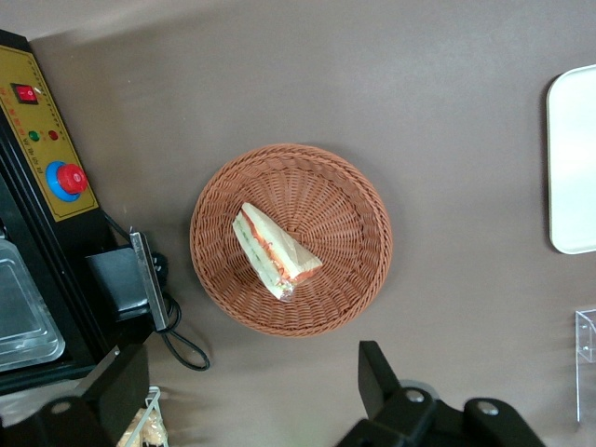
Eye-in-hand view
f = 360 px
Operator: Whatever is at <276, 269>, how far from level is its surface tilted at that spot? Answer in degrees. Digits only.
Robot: 48
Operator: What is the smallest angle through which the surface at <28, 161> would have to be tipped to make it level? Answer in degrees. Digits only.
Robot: 85
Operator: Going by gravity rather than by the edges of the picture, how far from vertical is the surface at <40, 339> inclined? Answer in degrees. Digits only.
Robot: 81
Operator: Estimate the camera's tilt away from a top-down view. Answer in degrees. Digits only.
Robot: 16
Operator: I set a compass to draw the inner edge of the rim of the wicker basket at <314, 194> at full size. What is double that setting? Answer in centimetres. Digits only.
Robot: 27.4
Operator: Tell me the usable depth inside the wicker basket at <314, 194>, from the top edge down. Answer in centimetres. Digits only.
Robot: 4.2
